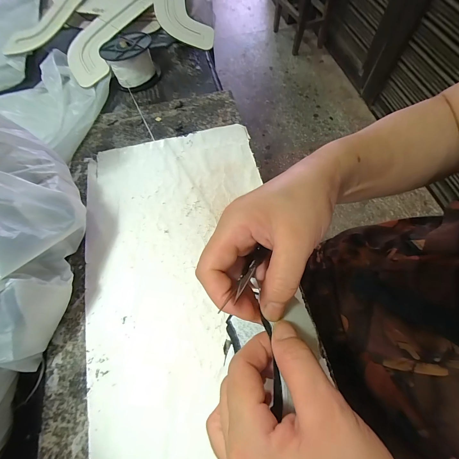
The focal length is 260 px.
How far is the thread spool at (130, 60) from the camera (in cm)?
47.6
